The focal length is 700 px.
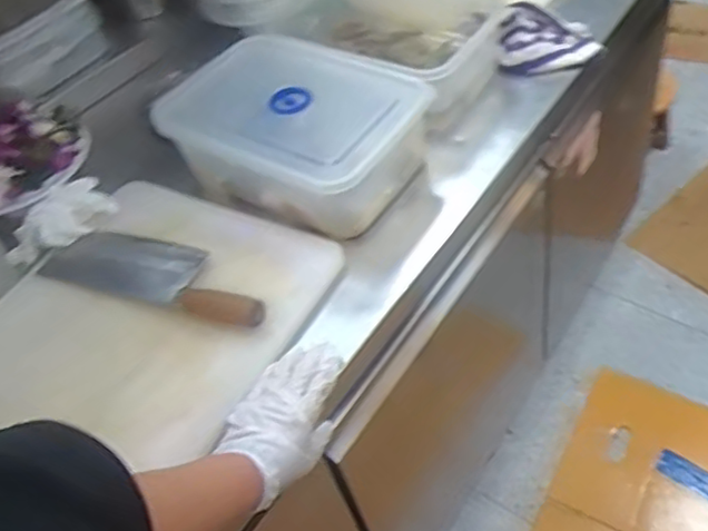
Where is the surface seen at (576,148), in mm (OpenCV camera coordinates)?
(355, -187, 1077)

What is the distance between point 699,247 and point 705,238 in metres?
0.05

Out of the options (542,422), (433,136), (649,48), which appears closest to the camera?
(433,136)

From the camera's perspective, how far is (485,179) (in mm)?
875

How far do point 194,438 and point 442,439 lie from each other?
1.899ft

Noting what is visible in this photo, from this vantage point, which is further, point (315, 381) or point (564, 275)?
point (564, 275)

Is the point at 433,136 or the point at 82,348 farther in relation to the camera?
the point at 433,136

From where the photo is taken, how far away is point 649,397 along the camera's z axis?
144.1cm

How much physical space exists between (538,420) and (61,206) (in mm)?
1024

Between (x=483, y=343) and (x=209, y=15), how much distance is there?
0.66 m

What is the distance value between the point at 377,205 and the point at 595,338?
0.91m

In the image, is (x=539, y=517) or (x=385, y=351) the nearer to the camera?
(x=385, y=351)

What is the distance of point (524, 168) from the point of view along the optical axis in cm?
93.4

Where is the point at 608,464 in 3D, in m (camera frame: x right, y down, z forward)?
(0.518, 0.407, 1.384)

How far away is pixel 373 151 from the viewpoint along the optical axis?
2.527 feet

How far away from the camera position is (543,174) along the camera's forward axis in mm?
1010

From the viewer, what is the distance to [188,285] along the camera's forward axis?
801 mm

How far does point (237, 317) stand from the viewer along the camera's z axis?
748mm

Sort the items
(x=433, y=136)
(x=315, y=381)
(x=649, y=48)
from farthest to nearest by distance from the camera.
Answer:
(x=649, y=48)
(x=433, y=136)
(x=315, y=381)

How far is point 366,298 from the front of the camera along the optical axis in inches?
30.91

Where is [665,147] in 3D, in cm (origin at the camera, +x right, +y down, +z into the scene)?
(87.9, -33.4, 187.7)

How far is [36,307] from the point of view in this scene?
84.7 cm

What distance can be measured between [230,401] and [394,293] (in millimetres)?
207
